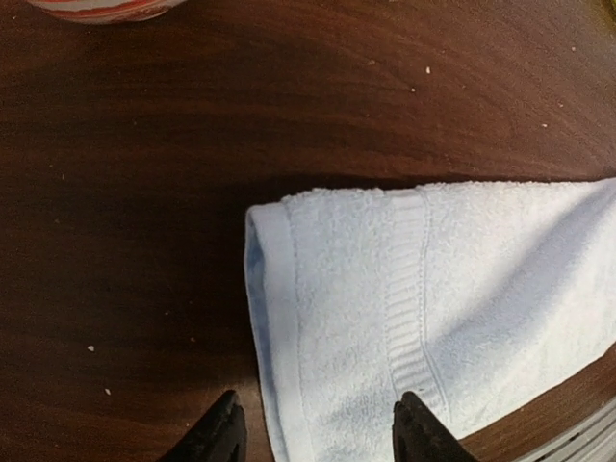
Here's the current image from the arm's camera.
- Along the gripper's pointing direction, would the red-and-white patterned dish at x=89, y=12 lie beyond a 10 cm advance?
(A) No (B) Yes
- (A)
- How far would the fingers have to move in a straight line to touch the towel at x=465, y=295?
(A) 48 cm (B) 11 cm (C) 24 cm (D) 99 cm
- (B)
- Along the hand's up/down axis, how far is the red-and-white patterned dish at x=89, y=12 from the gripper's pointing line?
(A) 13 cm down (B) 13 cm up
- (B)
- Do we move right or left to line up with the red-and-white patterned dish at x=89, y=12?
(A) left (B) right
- (A)
